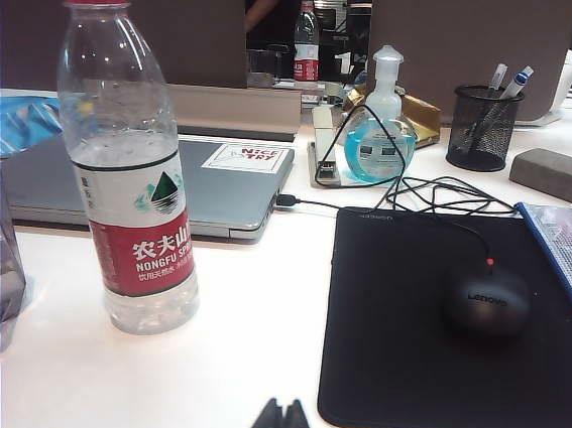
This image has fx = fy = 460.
> Set the gripper width for the pen holder near x=482, y=126: how wide is it in meters?
0.079
> Distance of the pen holder near x=482, y=126 from the lens in meters?
0.618
> Order the mouse near x=487, y=299 and the pump bottle near x=376, y=140 by distance to the camera: which is closest?
mouse
> How far are the mouse near x=487, y=299 and the pump bottle near x=376, y=140 from each other in meters?
0.284
